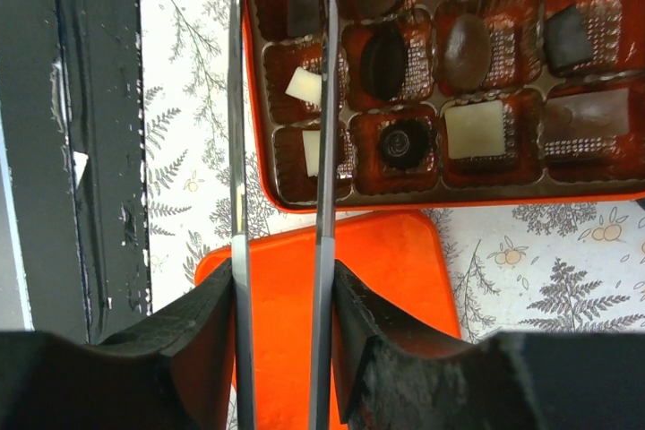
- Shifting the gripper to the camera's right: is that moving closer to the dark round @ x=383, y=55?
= yes
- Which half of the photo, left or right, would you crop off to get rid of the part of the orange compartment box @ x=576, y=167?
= right
